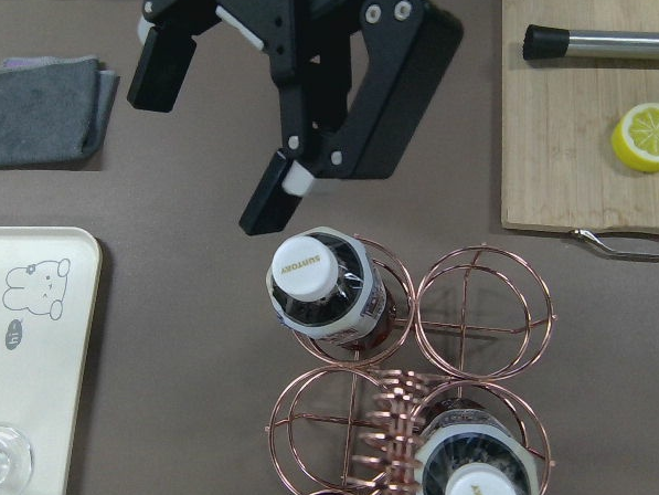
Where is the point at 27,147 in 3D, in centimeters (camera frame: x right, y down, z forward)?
(-30.9, -10.2, 52.5)

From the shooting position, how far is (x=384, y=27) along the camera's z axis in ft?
0.506

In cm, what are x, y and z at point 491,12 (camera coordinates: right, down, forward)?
(17.0, -24.5, 53.9)

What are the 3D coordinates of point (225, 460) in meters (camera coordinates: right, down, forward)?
(-0.088, 0.180, 0.433)

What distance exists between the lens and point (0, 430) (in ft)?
1.481

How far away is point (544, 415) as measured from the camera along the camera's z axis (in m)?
0.423

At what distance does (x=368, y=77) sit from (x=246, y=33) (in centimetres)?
5.7

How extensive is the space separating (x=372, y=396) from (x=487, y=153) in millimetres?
252

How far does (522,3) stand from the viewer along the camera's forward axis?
0.529 metres

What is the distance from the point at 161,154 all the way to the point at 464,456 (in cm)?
41.4

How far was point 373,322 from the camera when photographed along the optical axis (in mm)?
362

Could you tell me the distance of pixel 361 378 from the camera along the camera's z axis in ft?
1.452

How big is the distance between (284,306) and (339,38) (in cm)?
16.0

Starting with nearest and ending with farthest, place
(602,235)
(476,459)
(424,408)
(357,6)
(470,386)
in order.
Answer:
(357,6), (476,459), (424,408), (470,386), (602,235)

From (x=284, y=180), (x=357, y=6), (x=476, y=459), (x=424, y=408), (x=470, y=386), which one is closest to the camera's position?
(x=357, y=6)

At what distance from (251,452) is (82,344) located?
0.183 metres

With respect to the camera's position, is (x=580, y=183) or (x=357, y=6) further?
(x=580, y=183)

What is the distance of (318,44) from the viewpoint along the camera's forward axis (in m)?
0.183

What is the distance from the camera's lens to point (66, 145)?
517 millimetres

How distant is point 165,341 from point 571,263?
1.221 ft

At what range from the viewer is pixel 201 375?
0.455m

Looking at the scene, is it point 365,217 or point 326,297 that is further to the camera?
point 365,217

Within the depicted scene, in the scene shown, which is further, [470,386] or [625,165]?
[625,165]
